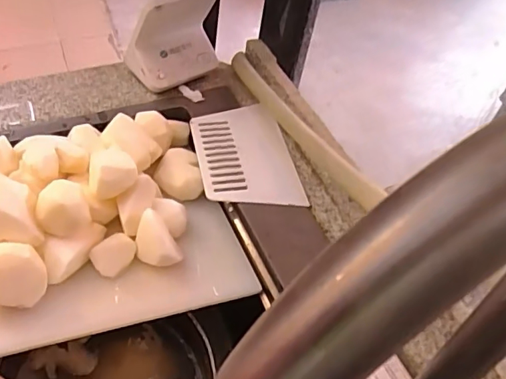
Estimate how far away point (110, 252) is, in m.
0.572
